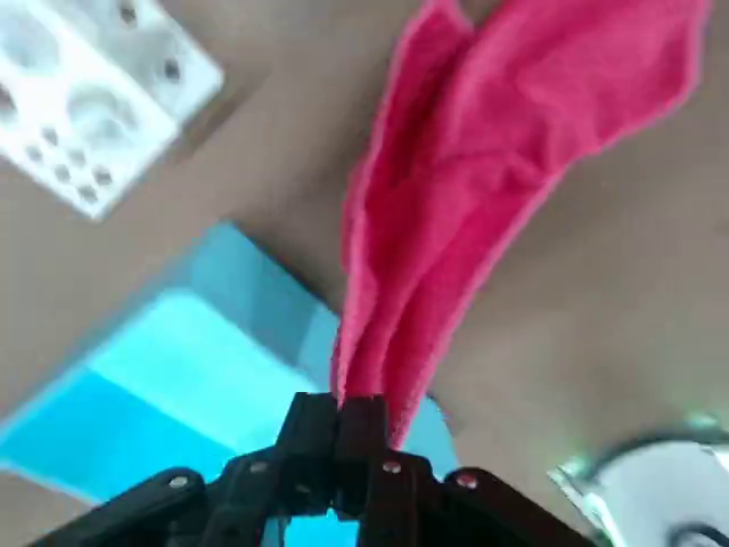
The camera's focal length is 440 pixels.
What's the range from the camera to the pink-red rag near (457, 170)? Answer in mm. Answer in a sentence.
From the lens, the pink-red rag near (457, 170) is about 293 millimetres away.
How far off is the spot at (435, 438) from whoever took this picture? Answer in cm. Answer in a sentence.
The camera sees the spot at (435, 438) at a depth of 40.1 centimetres.
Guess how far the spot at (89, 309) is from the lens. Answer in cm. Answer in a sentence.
The camera sees the spot at (89, 309) at a depth of 37.1 centimetres.
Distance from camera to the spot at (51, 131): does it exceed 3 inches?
Yep
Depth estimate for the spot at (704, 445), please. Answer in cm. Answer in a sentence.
The camera sees the spot at (704, 445) at a depth of 50.3 centimetres.
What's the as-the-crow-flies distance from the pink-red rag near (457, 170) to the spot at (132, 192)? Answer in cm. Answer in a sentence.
Measured point to point, the pink-red rag near (457, 170) and the spot at (132, 192) are 22.7 centimetres apart.
